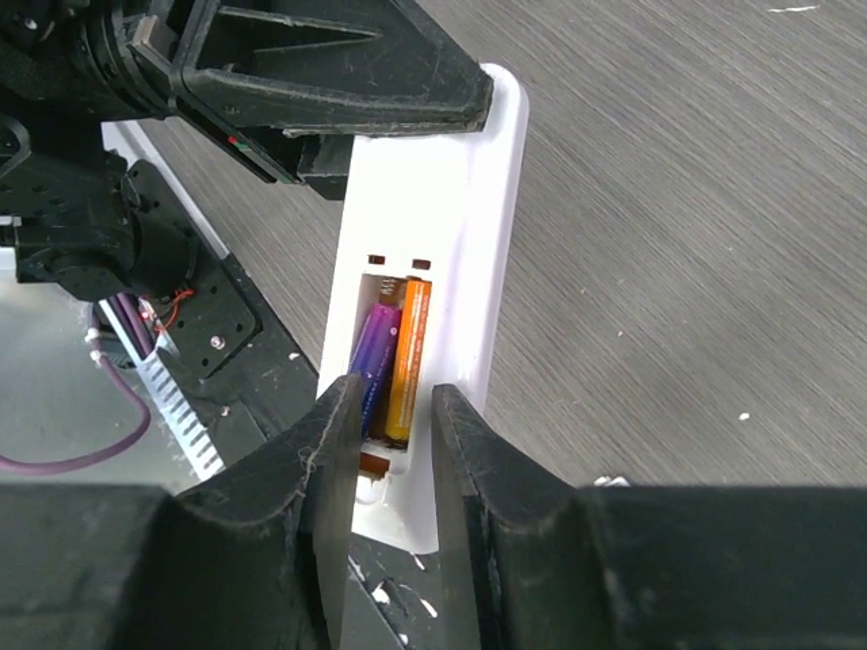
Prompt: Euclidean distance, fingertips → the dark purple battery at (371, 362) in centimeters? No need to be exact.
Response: My estimate: 1cm.

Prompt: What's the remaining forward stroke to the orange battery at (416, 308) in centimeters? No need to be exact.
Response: The orange battery at (416, 308): 2cm.

